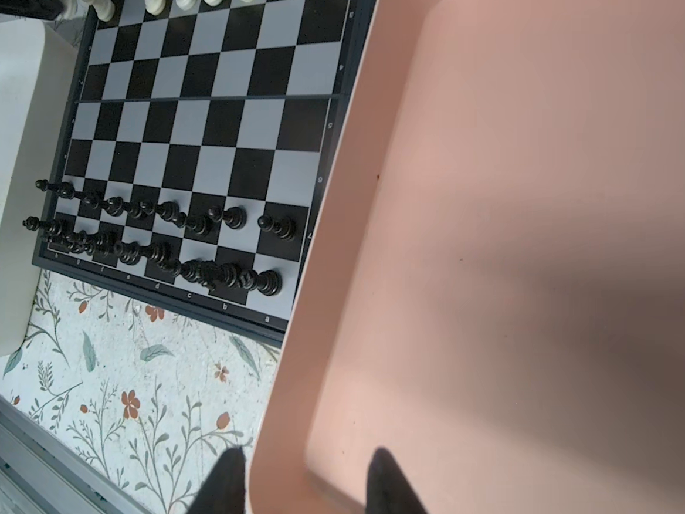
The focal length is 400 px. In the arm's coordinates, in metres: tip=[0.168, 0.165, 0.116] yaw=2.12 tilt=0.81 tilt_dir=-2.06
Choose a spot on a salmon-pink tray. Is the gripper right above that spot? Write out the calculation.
Salmon-pink tray: pixel (617, 206)
Going straight down, the gripper lands at: (406, 402)
Offset right in the picture ≈ 0.090 m
Offset up in the picture ≈ 0.076 m
Picture right, in the arm's axes = (cos(yaw), sin(yaw)) = (cos(2.12), sin(2.12)) = (-0.522, 0.853)
Picture up, in the arm's axes = (-sin(yaw), cos(yaw)) = (-0.853, -0.522)
Move = offset right · picture right + offset up · picture up = 0.090 · (-0.522, 0.853) + 0.076 · (-0.853, -0.522) = (-0.112, 0.037) m
Goal = tip + move = (0.168, 0.165) + (-0.112, 0.037) = (0.056, 0.202) m
Length of the move = √((-0.112)² + 0.037²) = 0.118 m
Lined up (within 0.02 m)? 0.118 ≥ 0.02, so no
